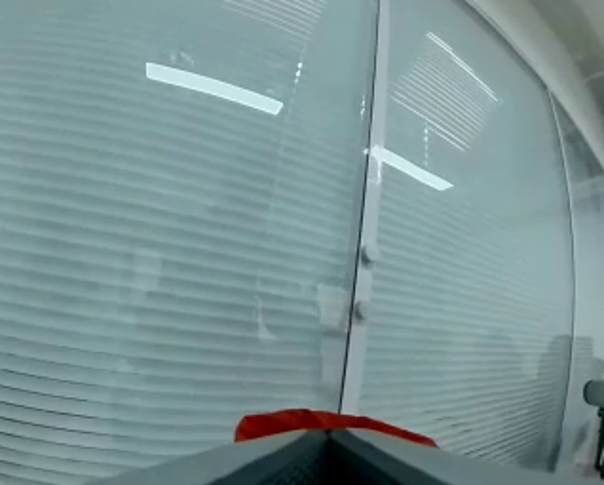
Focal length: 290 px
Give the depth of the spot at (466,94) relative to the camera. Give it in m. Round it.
Around 0.74 m.
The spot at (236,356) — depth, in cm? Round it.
Roughly 38 cm.
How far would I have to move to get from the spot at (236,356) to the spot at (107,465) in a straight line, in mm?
Around 237 mm, point to point.
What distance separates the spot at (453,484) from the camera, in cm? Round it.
Close to 5 cm.
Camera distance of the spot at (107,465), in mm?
274 mm or so.
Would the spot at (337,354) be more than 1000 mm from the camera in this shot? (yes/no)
no
